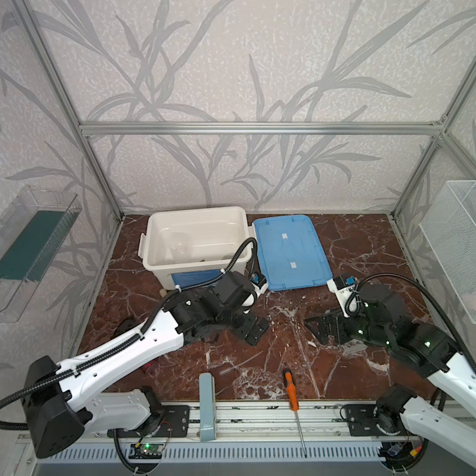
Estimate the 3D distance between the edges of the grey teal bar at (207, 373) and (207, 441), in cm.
15.0
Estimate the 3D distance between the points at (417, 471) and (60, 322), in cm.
104.0
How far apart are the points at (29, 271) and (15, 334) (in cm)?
25.1
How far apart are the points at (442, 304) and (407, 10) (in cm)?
89.3
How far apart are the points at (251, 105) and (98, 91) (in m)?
0.471
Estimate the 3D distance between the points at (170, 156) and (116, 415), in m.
0.824
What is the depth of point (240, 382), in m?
0.816
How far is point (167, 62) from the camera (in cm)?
83.5
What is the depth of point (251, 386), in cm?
81.1
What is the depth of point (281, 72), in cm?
86.1
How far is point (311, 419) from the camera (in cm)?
76.7
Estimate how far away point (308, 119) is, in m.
0.972
